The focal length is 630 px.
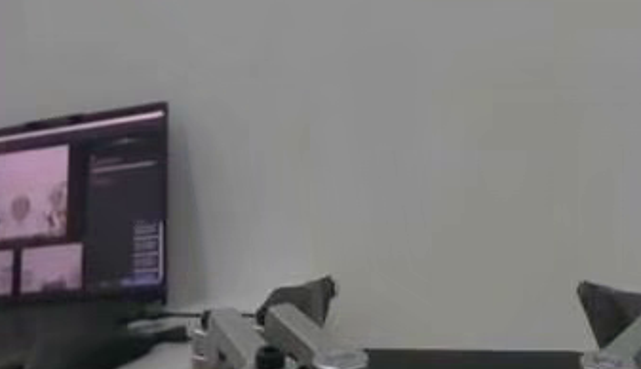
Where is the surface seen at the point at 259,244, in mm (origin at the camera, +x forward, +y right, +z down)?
(826, -72, 74)

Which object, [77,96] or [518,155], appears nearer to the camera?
[518,155]

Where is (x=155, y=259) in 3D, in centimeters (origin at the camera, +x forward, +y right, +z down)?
(82.8, -19.8, 9.0)

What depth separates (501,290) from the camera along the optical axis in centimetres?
69.9

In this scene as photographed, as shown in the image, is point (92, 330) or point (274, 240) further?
point (274, 240)

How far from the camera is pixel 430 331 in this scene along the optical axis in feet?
2.416

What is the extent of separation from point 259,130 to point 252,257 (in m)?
0.162

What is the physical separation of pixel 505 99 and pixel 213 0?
0.405 meters

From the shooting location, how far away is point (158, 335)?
65.0cm

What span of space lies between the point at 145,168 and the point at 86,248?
0.429ft

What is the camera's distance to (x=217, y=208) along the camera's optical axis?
2.784 feet

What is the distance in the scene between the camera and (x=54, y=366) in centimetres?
54.9

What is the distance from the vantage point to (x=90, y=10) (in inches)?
36.26

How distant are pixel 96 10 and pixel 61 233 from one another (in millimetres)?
305

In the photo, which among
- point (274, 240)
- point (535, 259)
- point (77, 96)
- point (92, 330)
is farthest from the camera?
point (77, 96)

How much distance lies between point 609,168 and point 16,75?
32.61 inches

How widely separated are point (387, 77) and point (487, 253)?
24.0 centimetres

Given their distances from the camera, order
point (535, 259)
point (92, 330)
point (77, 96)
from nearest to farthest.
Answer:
point (92, 330) < point (535, 259) < point (77, 96)

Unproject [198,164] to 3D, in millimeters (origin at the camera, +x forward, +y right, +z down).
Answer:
(858, -154, -28)

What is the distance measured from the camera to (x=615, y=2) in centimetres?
63.0

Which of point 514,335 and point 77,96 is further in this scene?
point 77,96

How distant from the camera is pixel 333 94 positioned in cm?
77.5

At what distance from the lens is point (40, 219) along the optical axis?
0.909 metres
